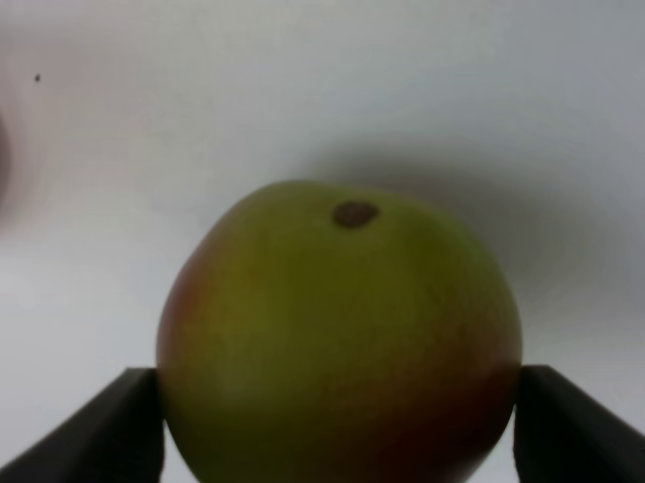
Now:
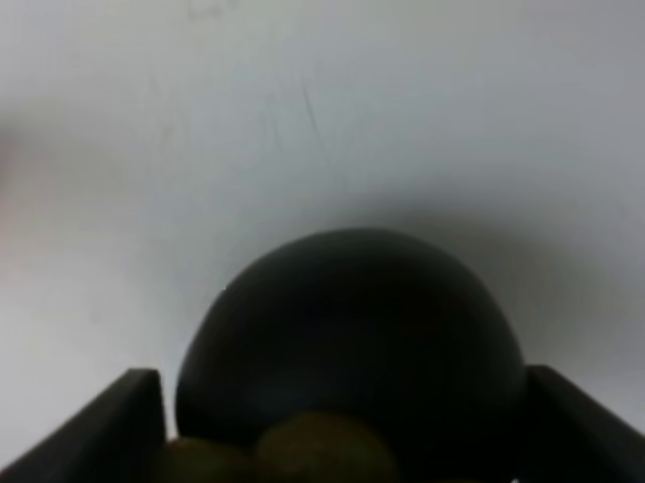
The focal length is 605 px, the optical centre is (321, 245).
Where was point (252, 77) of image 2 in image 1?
out of view
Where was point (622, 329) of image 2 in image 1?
out of view
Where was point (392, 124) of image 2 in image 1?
out of view
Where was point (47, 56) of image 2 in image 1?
out of view
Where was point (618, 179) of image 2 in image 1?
out of view
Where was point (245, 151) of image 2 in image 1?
out of view
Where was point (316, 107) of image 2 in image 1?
out of view
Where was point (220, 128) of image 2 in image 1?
out of view
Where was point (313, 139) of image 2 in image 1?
out of view
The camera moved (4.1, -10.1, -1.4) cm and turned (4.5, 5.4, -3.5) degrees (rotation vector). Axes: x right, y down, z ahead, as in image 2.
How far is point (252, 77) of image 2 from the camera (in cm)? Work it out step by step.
Match in image 1: out of view, so can't triangulate
Depth by eye ≈ 13.5 cm
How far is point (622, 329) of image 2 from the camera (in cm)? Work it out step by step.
Match in image 1: out of view, so can't triangulate
Depth by eye ≈ 13.9 cm
